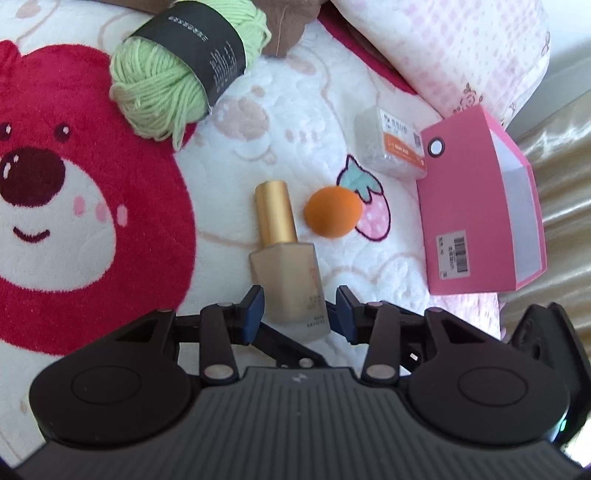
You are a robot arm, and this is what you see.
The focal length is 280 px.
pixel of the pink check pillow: 443,47
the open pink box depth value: 24.8 centimeters
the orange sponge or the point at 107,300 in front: the point at 107,300
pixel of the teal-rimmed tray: no teal-rimmed tray in view
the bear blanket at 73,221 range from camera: 12.0 centimeters
